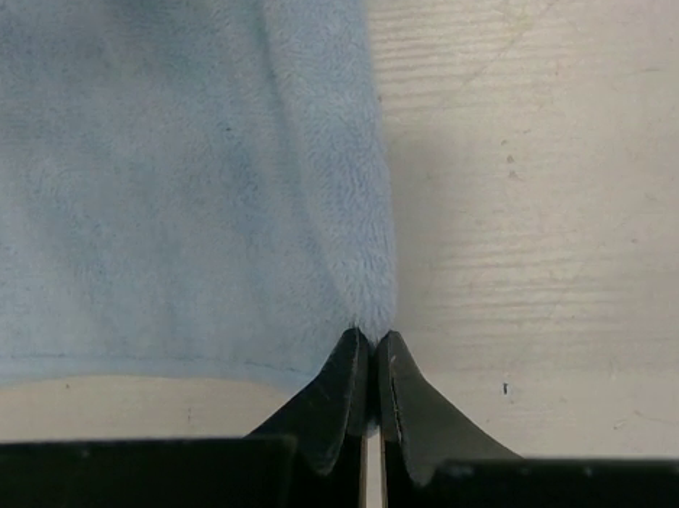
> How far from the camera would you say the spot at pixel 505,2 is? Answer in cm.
Looks like 16.7 centimetres.
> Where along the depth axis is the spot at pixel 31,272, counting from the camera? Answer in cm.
Estimated at 18.8 centimetres.
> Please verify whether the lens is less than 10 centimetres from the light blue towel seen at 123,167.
no
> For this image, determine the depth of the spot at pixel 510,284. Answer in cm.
18.4 centimetres, roughly.
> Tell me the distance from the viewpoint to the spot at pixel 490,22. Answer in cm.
That's 16.8 centimetres.
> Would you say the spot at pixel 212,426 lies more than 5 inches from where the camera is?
yes
